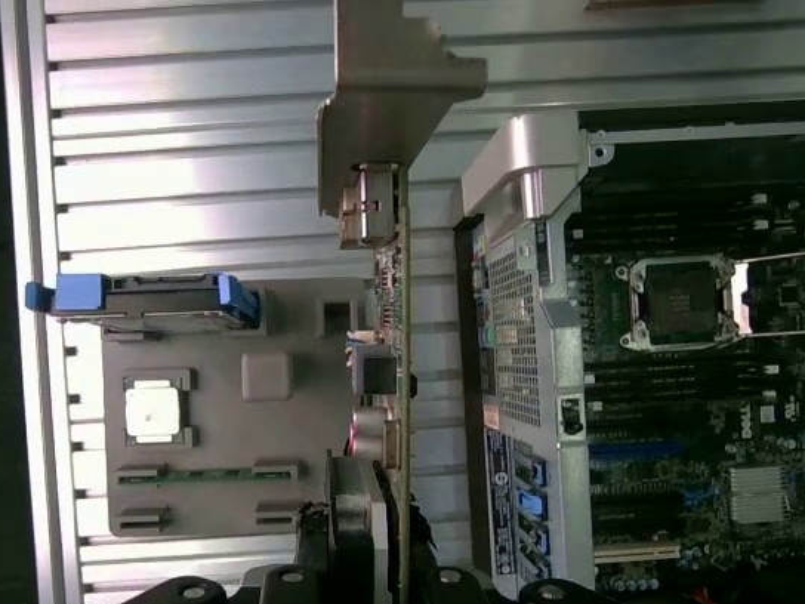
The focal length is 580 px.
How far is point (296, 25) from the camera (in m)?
0.484
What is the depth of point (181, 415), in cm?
46.7
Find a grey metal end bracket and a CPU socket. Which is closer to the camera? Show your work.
Grey metal end bracket: pixel (398, 80), depth ~ 9.4 cm
CPU socket: pixel (681, 295), depth ~ 46.7 cm
Comparison: 9.4 < 46.7
Closer: grey metal end bracket
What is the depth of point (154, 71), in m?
0.487
